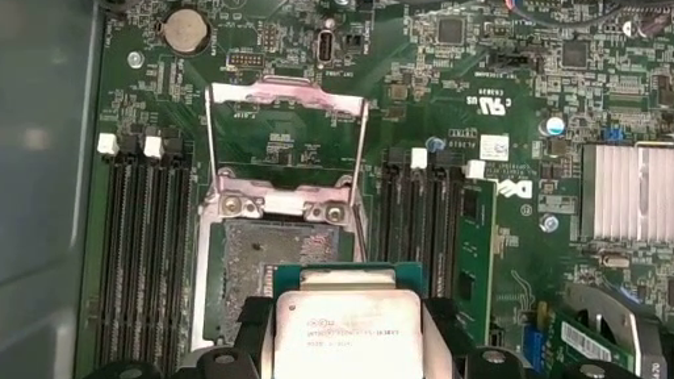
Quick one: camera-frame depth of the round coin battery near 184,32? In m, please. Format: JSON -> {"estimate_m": 0.239}
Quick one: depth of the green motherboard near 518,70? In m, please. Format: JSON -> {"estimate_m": 0.241}
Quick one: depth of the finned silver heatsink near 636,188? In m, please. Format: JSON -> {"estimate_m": 0.223}
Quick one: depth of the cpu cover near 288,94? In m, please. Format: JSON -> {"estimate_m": 0.241}
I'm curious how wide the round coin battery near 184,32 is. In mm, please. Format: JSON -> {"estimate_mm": 23}
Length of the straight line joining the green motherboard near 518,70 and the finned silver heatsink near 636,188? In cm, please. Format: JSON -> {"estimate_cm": 7.1}
